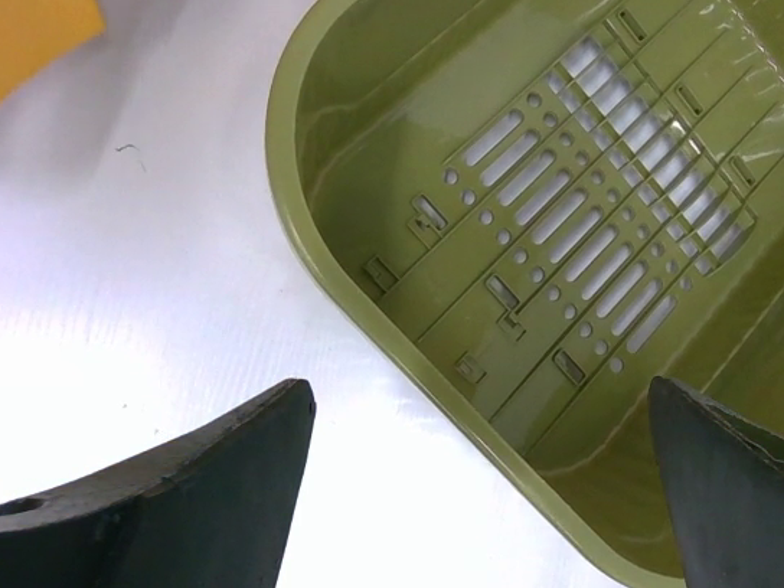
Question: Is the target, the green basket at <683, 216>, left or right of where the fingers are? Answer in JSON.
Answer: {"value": "right"}

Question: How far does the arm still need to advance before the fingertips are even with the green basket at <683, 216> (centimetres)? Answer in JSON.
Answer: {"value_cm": 24.0}

